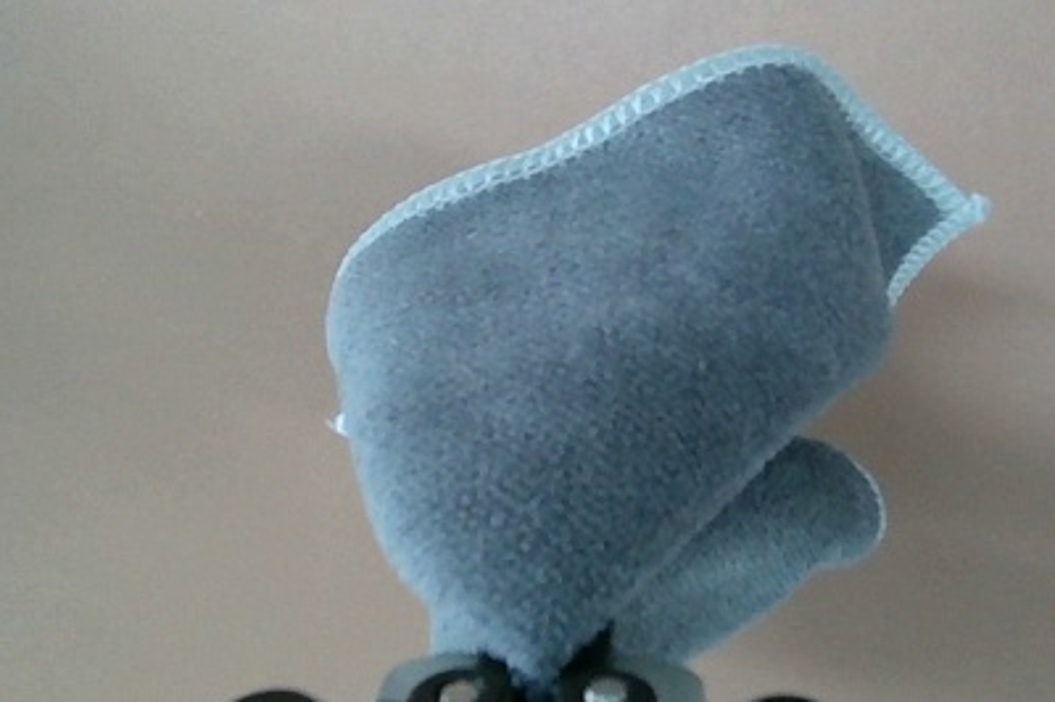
**Question:** Width across the towel, please.
**Answer:** Roughly 92mm.

**Question:** Find the distance between the towel and the camera.
**Answer:** Roughly 143mm.

